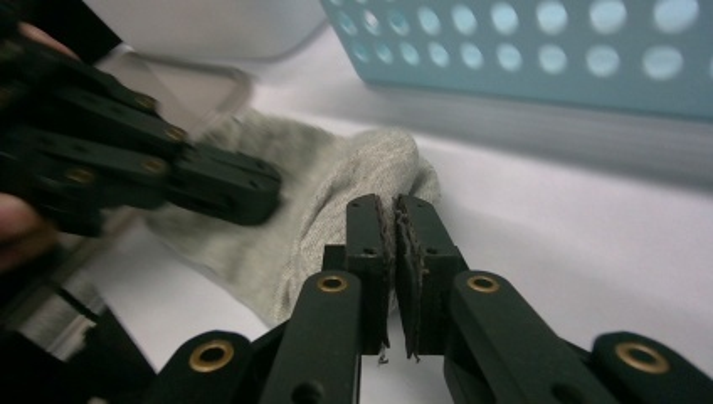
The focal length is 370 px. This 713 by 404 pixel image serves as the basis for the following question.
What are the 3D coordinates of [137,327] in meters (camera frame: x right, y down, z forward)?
(-0.095, 0.054, 0.158)

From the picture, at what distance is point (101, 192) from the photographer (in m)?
0.133

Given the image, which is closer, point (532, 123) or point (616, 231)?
point (616, 231)

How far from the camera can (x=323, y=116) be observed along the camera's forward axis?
199 millimetres

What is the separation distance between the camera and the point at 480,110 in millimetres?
154

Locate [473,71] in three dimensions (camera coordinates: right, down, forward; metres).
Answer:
(0.048, -0.053, 0.149)

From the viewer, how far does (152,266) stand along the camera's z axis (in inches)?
7.05

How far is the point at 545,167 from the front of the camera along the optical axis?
0.413ft

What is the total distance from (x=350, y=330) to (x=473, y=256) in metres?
0.071

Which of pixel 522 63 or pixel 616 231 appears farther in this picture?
pixel 522 63

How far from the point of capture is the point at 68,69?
5.83 inches

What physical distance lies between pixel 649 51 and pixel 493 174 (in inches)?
2.19

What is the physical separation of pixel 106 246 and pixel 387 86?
18.0 cm

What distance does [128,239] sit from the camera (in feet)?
0.663

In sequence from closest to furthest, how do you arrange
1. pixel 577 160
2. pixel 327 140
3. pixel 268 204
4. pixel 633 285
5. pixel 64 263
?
1. pixel 633 285
2. pixel 577 160
3. pixel 268 204
4. pixel 327 140
5. pixel 64 263

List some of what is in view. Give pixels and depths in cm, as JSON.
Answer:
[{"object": "sock", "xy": [337, 184], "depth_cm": 13.1}]

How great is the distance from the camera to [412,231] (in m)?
0.082

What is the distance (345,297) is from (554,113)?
0.118m
